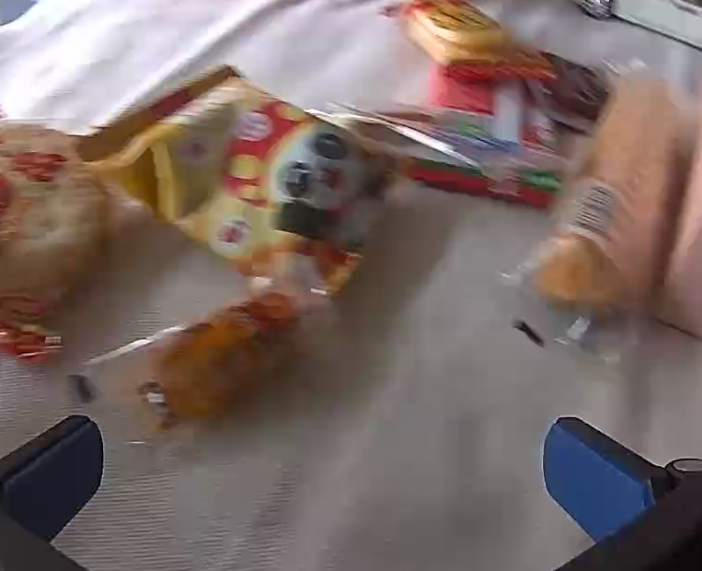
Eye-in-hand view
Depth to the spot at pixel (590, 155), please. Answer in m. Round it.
roughly 0.26 metres
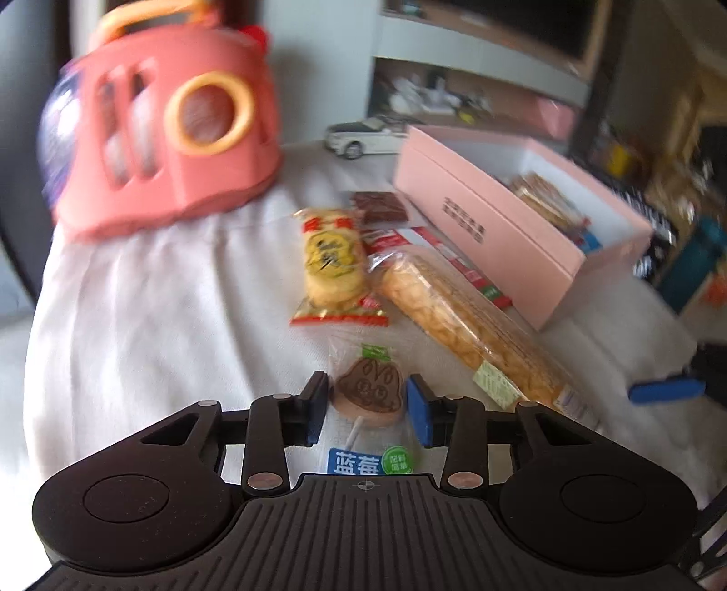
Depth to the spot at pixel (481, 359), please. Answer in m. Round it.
roughly 0.17 metres
